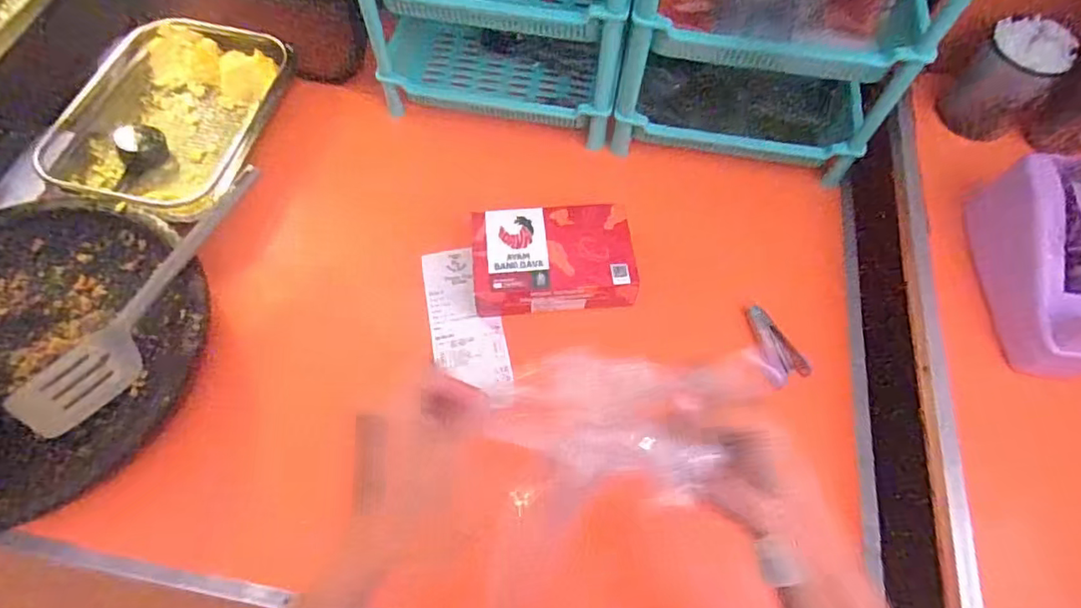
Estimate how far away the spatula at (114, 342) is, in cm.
58.5
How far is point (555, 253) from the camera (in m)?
0.62
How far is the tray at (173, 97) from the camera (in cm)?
74.4
